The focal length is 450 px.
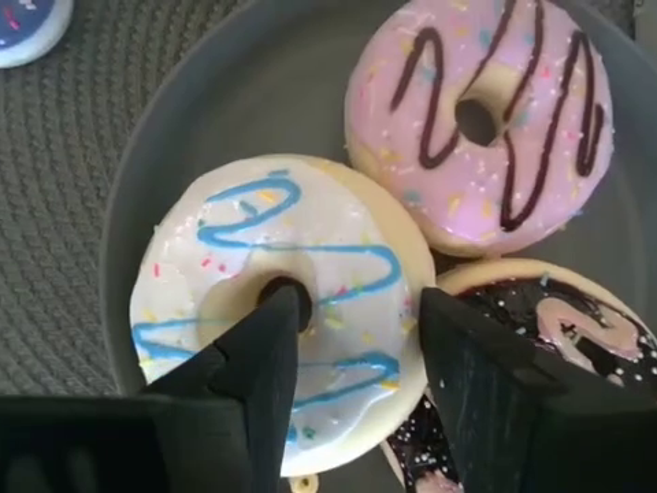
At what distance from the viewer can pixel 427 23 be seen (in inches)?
5.04

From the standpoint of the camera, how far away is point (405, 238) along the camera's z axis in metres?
0.116

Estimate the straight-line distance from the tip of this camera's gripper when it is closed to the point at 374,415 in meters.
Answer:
0.024

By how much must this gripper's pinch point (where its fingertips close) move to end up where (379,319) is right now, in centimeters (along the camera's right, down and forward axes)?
(0.5, -0.1, 0.0)

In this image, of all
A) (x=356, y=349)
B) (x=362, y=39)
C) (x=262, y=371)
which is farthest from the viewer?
(x=362, y=39)

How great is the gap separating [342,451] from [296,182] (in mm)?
69

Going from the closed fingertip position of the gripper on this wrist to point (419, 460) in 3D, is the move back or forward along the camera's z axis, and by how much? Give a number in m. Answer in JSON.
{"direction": "forward", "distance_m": 0.021}

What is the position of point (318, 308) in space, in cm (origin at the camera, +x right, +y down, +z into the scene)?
(-0.3, 1.6, 11.4)

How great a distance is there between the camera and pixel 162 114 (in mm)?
136

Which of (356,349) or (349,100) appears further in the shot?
(349,100)

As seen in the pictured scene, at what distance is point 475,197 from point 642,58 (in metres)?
0.082

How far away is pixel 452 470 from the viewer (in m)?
0.128

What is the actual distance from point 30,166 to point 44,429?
13.6 cm

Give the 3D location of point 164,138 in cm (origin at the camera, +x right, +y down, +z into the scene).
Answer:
(-5.2, -3.4, 13.8)

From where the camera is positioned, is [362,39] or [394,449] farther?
[362,39]

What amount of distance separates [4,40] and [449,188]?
138 mm

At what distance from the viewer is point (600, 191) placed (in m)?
0.165

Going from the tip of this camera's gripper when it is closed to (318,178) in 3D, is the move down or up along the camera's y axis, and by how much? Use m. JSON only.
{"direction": "up", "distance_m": 0.036}

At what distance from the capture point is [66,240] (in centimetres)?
14.1

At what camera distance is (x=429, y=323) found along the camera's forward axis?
98 millimetres

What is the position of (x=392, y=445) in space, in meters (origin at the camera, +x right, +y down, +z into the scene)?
(0.019, 0.060, 0.133)

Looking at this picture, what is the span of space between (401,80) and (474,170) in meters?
0.033

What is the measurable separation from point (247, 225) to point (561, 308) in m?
0.094

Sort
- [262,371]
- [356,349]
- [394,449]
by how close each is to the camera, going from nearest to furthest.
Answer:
1. [262,371]
2. [356,349]
3. [394,449]

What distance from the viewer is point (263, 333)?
80mm

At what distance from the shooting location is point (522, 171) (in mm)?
130
